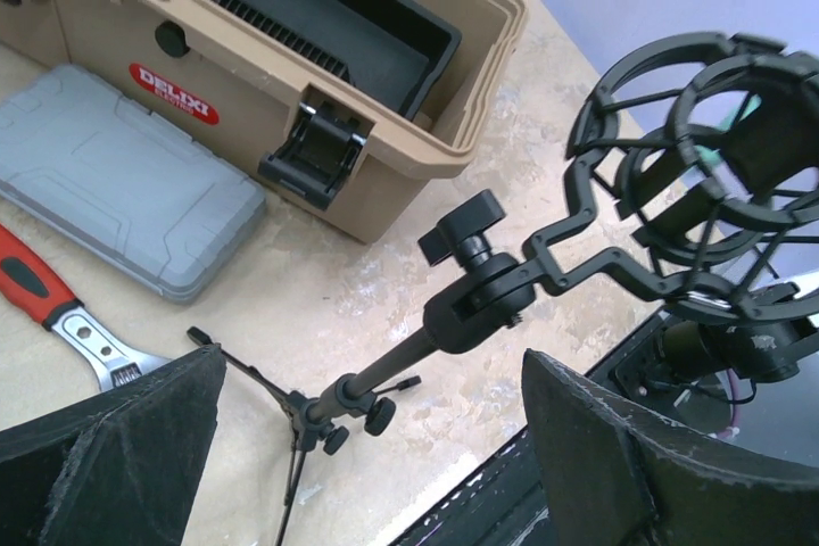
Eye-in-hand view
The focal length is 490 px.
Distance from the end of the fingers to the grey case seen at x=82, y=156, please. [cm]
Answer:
roughly 34cm
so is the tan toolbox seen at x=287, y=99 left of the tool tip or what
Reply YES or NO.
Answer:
YES
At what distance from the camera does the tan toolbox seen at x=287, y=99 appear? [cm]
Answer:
roughly 32cm
